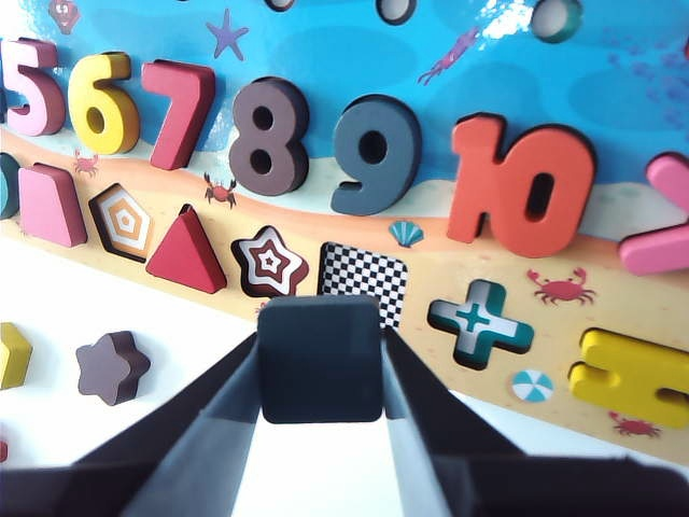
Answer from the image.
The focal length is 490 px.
Query: Please verify whether the lens is less than 30 centimeters from the cube at (322, 360).
Result: Yes.
Query: What's farther from the viewpoint: the cross cut-out at (480, 321) or the star cut-out at (268, 262)?
Result: Between the cross cut-out at (480, 321) and the star cut-out at (268, 262), the more distant from the lens is the star cut-out.
Query: Measure how much further back the surface at (166, 111) is relative to the surface at (530, 44). (Unit: centimeters)
Result: With the surface at (530, 44) set to zero depth, the surface at (166, 111) sits at 5.3 centimeters.
Query: Camera distance of the surface at (303, 310) (centimeters)?
Result: From the look of it, the surface at (303, 310) is 10.8 centimeters from the camera.
Query: If I'm looking through this camera, how far away is the surface at (168, 433) (centimeters)?
Result: In camera coordinates, the surface at (168, 433) has a depth of 6.9 centimeters.
Query: What is the direct line distance between the cube at (322, 360) and the surface at (166, 111) (centimeters)?
Result: The cube at (322, 360) and the surface at (166, 111) are 12.7 centimeters apart.
Query: Which is nearer to the camera, would you say: the surface at (350, 348) or the surface at (317, 259)?
Result: Comparing how far the surface at (350, 348) and the surface at (317, 259) are from the camera, the nearer is the surface at (350, 348).
